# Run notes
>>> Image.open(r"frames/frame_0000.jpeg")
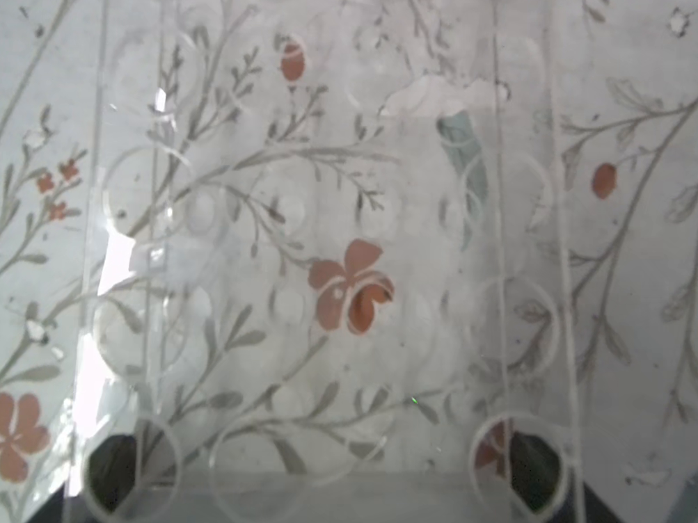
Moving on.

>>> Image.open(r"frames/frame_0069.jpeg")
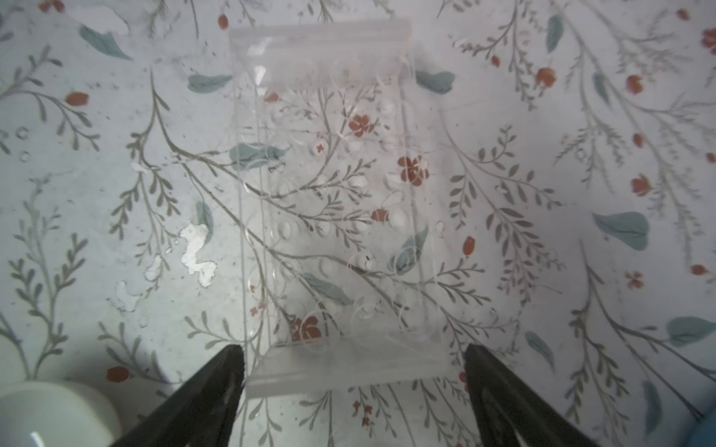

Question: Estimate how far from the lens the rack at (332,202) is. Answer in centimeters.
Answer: It's about 13.2 centimetres away.

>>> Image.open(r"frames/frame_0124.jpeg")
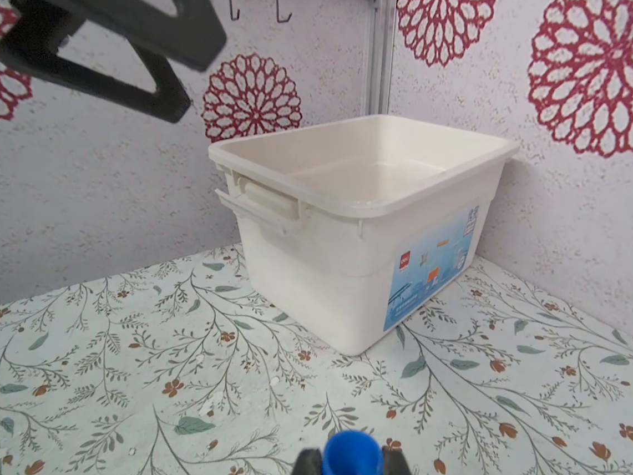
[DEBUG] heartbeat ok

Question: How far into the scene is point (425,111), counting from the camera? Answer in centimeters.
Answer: Approximately 64.7 centimetres.

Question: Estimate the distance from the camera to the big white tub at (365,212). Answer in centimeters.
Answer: Roughly 27.6 centimetres.

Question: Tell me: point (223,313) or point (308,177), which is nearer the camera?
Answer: Point (223,313).

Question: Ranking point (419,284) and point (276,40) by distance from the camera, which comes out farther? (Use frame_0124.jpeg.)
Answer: Point (276,40) is further.

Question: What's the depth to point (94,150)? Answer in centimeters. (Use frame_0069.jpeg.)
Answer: Estimated at 12.9 centimetres.

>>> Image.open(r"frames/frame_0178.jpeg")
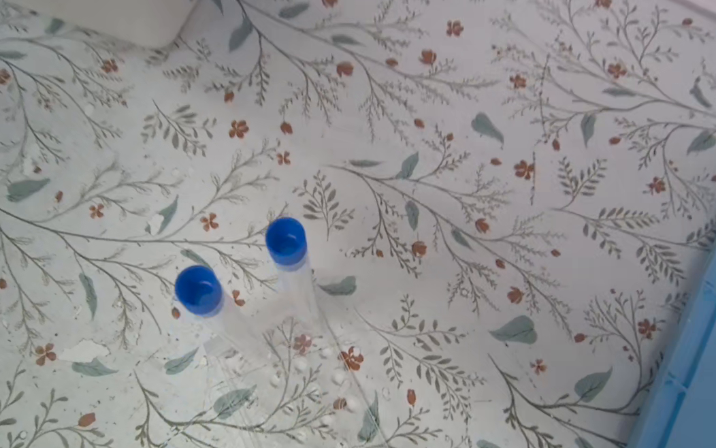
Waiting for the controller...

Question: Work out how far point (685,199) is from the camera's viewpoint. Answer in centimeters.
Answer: About 37.4 centimetres.

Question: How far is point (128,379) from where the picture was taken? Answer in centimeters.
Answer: That's 30.3 centimetres.

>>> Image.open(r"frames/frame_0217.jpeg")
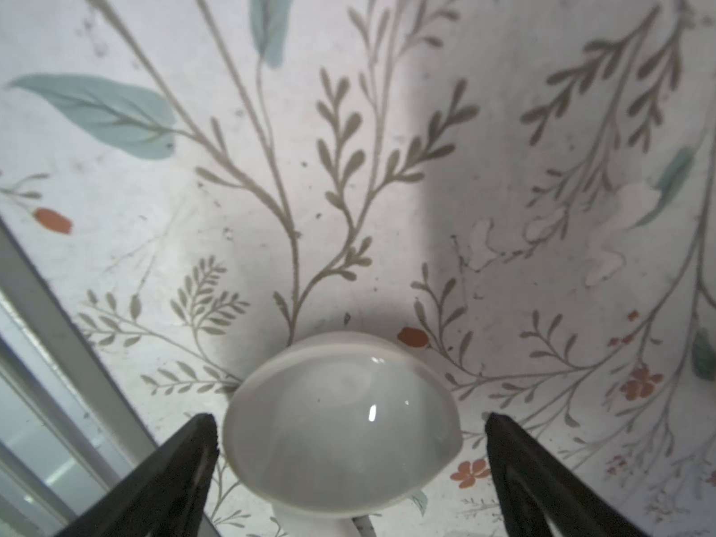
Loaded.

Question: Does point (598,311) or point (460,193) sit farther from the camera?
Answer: Farther: point (598,311)

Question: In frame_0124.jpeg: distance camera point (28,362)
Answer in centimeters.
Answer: Estimated at 38.8 centimetres.

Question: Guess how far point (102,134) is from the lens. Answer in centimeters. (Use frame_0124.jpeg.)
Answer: Its depth is about 53.5 centimetres.

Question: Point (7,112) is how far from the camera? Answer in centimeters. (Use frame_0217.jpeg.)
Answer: Depth: 6.4 centimetres.

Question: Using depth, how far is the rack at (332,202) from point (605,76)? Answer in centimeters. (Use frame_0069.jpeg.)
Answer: That's roughly 17.2 centimetres.

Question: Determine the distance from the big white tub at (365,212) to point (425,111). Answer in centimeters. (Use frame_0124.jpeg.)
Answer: They're about 44.3 centimetres apart.

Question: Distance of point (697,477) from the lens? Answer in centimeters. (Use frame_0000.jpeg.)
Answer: Somewhere near 11.3 centimetres.

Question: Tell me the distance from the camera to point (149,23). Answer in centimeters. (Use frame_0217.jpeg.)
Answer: Looks like 5.9 centimetres.

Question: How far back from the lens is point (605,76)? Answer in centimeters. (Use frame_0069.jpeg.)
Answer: It's 14.5 centimetres away.

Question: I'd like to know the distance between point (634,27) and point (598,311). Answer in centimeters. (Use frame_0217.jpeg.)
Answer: Roughly 7.3 centimetres.

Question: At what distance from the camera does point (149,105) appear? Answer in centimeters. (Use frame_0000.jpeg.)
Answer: Close to 10.2 centimetres.

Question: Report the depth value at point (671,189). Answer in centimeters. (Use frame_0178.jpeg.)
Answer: That's 37.7 centimetres.

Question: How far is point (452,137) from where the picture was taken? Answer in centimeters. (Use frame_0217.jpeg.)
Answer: 7.2 centimetres.

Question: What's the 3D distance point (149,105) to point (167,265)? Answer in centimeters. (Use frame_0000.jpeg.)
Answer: 3.5 centimetres or so.

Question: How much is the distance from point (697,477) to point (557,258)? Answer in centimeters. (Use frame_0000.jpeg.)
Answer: ~5.3 centimetres

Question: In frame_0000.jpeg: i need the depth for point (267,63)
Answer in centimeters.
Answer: 10.5 centimetres or so.

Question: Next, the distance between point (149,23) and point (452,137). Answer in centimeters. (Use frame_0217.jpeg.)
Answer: Approximately 6.9 centimetres.

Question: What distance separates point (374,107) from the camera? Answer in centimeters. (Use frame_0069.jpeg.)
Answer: 13.7 centimetres, roughly.

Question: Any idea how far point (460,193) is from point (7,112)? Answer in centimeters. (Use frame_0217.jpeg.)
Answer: approx 10.6 centimetres

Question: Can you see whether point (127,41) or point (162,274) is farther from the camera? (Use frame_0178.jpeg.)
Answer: That's point (127,41).

